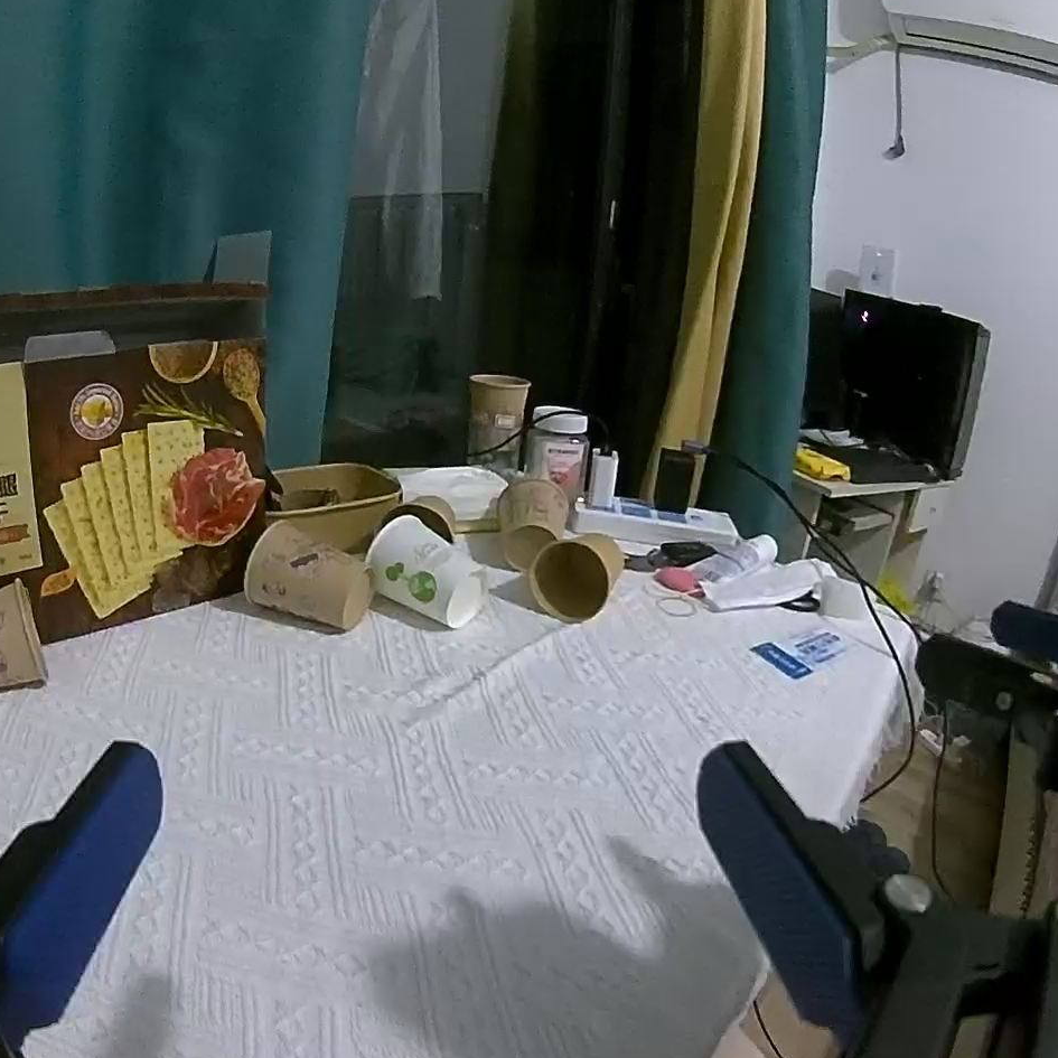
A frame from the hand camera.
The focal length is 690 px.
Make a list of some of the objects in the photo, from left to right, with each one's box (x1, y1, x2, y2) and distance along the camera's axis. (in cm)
- paper cup: [244, 522, 373, 631], 52.4 cm
- brown basket: [265, 462, 402, 552], 64.5 cm
- paper cup: [366, 514, 485, 628], 55.3 cm
- paper cup: [381, 495, 458, 543], 61.4 cm
- paper cup: [468, 374, 530, 469], 82.3 cm
- paper cup: [498, 478, 569, 571], 66.1 cm
- paper cup: [530, 533, 625, 622], 59.1 cm
- blue white card: [752, 630, 848, 680], 53.5 cm
- black computer monitor: [841, 290, 989, 478], 155.8 cm

